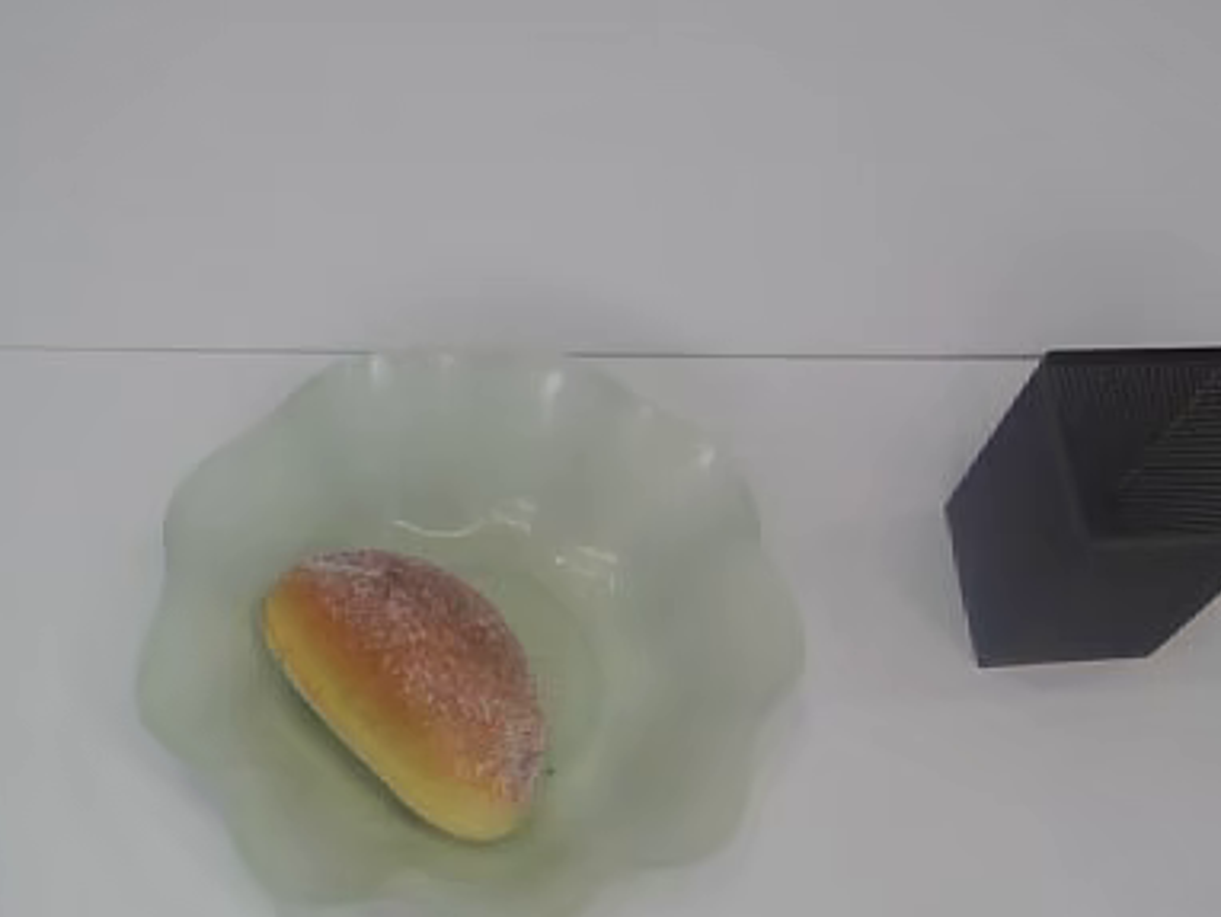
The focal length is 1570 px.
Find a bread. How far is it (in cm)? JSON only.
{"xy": [388, 643], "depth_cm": 50.5}
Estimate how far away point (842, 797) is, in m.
0.576
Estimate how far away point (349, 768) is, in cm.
54.8
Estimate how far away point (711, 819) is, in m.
0.515
